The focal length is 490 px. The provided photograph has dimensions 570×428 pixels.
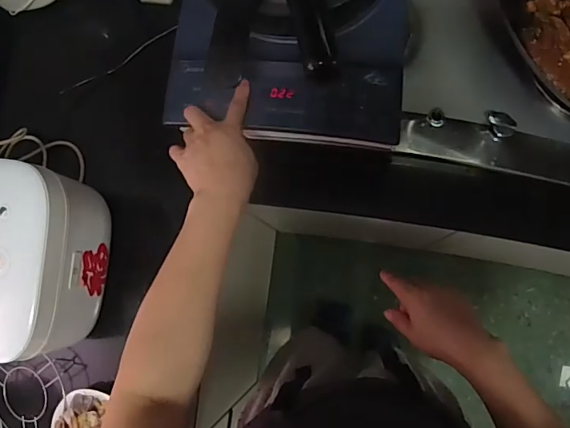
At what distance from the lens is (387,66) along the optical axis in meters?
0.599

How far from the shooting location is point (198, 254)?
18.79 inches

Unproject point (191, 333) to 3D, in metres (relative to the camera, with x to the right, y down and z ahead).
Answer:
(-0.086, 0.110, 0.439)

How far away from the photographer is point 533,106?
731 mm

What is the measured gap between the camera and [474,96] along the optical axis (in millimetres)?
728

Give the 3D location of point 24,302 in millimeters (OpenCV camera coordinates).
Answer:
(-332, 104, 559)

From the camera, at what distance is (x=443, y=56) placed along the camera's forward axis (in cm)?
72.9

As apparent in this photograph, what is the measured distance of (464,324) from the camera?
0.464m

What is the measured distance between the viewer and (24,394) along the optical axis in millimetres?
732

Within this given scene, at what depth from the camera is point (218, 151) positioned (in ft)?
1.718

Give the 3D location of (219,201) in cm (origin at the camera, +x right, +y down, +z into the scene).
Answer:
(-6.7, -1.3, 50.0)

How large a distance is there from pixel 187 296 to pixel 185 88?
12.29 inches

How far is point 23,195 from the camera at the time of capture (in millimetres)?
570
